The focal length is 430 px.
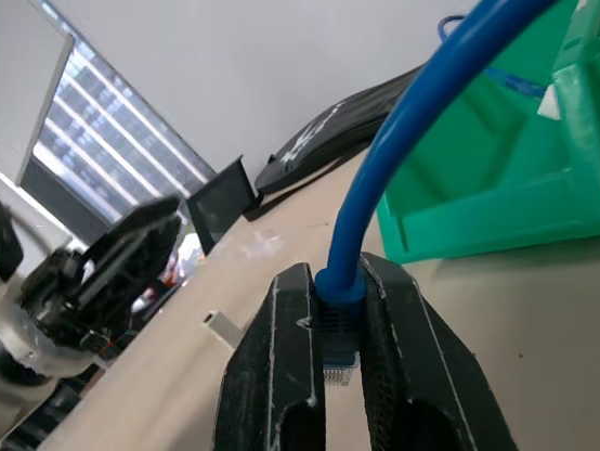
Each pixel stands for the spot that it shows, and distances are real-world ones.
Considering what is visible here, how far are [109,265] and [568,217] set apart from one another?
21.4 centimetres

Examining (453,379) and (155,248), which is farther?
(155,248)

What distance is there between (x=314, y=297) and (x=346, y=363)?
0.059ft

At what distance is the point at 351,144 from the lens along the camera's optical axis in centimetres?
52.5

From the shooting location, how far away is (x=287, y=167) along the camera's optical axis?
0.643m

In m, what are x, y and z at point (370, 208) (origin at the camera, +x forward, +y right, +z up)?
(0.070, 0.011, 0.003)

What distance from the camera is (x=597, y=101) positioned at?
159 mm

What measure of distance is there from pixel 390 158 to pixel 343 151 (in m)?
0.488

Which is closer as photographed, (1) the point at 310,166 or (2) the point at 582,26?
(2) the point at 582,26

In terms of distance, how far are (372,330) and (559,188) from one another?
0.129 metres

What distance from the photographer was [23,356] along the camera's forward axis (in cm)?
23.2

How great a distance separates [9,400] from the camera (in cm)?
25.4

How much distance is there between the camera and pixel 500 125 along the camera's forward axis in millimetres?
272

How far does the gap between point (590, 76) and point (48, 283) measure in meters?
0.272

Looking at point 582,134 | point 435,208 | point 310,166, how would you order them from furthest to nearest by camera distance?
point 310,166, point 435,208, point 582,134

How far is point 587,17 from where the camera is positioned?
7.07 inches

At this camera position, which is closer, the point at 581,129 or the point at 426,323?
the point at 426,323

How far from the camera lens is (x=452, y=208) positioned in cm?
20.4

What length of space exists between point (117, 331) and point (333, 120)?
17.82 inches

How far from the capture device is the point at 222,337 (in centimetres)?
30.6

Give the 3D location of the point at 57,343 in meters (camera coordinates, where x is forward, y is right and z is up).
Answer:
(0.236, -0.136, -0.066)

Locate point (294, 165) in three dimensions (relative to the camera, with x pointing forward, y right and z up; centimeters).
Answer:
(62.2, -0.9, 8.7)

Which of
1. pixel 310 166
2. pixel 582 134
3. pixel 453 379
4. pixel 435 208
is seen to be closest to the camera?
pixel 453 379
